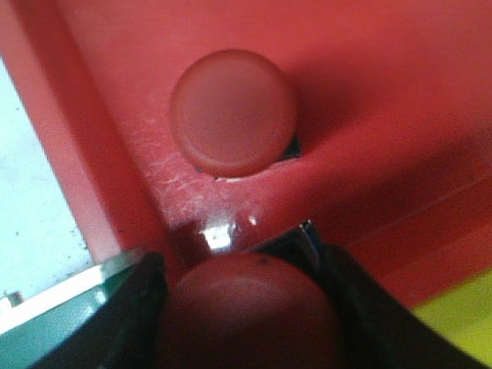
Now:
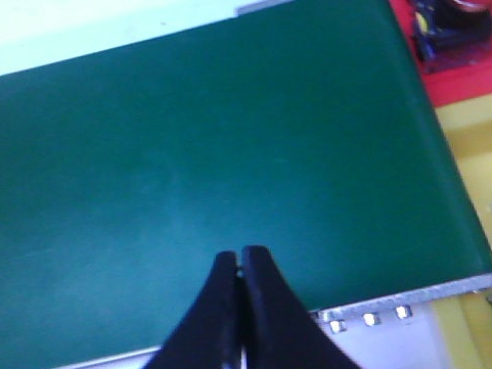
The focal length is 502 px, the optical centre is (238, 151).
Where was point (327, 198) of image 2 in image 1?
out of view
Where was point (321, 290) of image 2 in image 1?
out of view
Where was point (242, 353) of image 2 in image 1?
on the gripper
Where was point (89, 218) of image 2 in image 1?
out of view
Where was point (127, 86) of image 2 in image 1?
out of view
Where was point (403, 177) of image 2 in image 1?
out of view
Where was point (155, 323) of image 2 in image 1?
out of view
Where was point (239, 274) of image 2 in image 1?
on the gripper
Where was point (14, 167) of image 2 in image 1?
out of view
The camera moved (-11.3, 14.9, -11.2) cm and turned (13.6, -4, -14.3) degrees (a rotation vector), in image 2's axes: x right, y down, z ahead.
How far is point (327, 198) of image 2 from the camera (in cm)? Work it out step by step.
In image 1: out of view, so can't triangulate
Estimated depth ≈ 22.5 cm
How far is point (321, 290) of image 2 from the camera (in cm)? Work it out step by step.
In image 1: out of view, so can't triangulate
Estimated depth ≈ 21.3 cm
